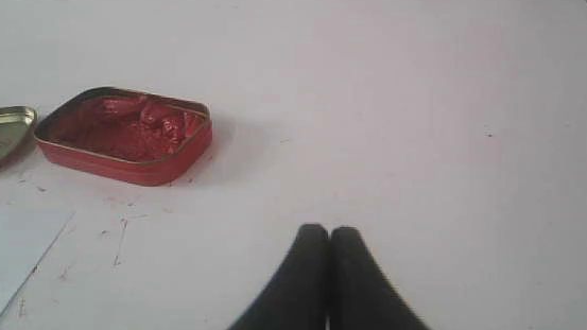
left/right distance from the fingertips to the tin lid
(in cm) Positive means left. 20.7
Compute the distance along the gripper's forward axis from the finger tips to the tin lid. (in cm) 23.1
